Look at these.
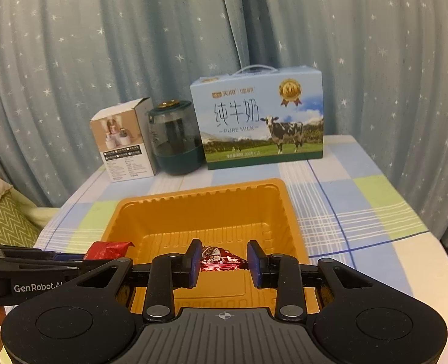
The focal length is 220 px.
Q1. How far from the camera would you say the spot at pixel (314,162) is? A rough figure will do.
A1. About 491 millimetres.

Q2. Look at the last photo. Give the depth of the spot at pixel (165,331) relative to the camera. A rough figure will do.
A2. About 47 millimetres.

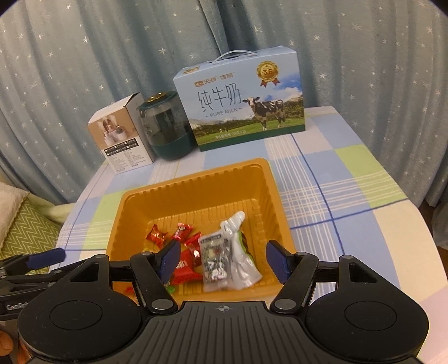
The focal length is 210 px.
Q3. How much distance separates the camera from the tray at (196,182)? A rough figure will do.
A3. About 348 millimetres.

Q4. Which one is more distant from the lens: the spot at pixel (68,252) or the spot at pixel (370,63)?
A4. The spot at pixel (370,63).

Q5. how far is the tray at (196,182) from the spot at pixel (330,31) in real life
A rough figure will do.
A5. About 605 millimetres.

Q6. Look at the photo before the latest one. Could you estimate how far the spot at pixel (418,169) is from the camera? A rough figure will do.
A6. About 740 millimetres.

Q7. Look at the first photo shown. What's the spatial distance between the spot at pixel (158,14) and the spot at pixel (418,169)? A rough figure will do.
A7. About 1184 millimetres.

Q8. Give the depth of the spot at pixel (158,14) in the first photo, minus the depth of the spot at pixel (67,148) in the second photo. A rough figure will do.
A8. -195 millimetres.

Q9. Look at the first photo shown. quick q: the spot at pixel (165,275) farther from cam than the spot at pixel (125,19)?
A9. No.

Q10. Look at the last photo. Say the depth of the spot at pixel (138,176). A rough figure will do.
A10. About 534 millimetres.

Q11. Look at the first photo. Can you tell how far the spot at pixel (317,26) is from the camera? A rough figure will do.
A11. About 494 millimetres.

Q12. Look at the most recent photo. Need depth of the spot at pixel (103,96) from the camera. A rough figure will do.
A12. About 606 millimetres.

